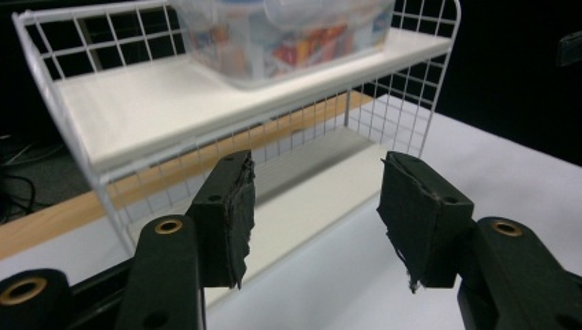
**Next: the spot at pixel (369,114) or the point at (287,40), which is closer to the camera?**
the point at (287,40)

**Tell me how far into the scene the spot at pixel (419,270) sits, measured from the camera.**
81 mm

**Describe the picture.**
Two black gripper fingers face a white two-level wire shelf with a clear container of colorful items on top, standing on a white surface.

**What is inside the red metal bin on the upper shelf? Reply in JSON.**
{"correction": "The bin on the upper shelf is clear plastic, not red metal", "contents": "colorful items, including some orange and blue"}

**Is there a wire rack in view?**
Yes, there is.

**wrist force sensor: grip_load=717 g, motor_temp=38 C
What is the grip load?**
717 g

